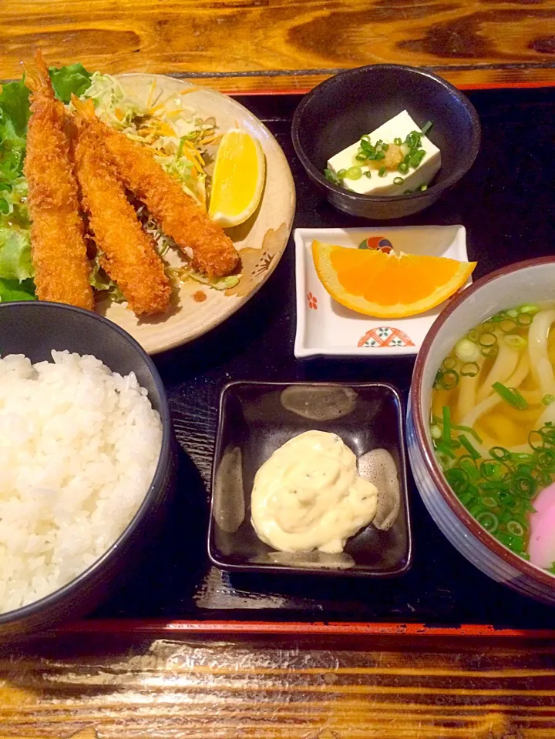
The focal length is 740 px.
Q: Estimate how far from the lens the block of chilled tofu located at <390, 175> is. I need it in millimetres.
A: In this image, the depth of the block of chilled tofu located at <390, 175> is roughly 413 millimeters.
Q: Could a parallel gripper set to 50 millimeters close around the black square dish located at <271, 429>? Answer yes or no.
A: no
Q: Guess how far the ceramic plate with floral pattern located at <351, 324> is from the lens. I need it in millimetres.
A: The distance from the camera to the ceramic plate with floral pattern located at <351, 324> is 395 millimeters.
Q: Planning a pinch grasp: is the breaded shrimp located at <54, 199> narrower than the 10 millimeters finger gap? Answer yes or no.
A: no
